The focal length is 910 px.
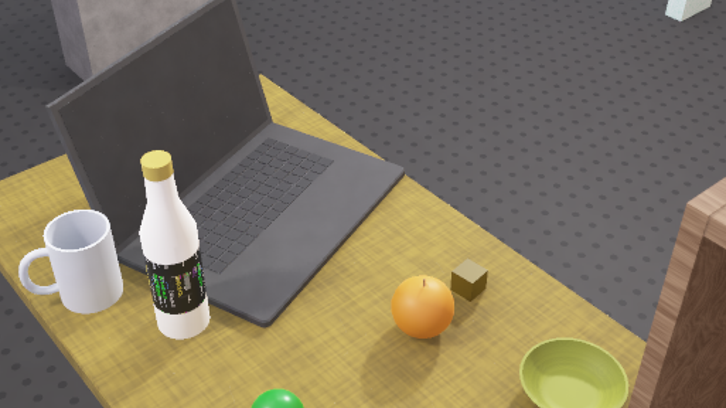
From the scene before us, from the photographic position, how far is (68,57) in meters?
2.645

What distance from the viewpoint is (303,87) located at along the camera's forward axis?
2607 mm

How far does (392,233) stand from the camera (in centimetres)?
117.6

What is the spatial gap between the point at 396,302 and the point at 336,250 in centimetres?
15.7

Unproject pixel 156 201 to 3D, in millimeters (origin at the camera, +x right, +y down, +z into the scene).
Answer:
(-210, -2, 926)

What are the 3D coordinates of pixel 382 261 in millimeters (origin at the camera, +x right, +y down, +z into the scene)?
(24, 71, 1135)

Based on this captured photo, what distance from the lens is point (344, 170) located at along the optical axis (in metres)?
1.259

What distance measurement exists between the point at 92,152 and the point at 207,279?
0.663 feet

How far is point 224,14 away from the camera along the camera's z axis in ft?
4.061

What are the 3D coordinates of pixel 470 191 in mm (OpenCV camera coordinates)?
(263, -29, 2236)

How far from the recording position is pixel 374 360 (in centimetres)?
101.1

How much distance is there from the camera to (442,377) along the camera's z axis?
3.256 feet

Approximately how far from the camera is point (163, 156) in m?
0.914

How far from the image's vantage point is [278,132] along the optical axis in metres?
1.330
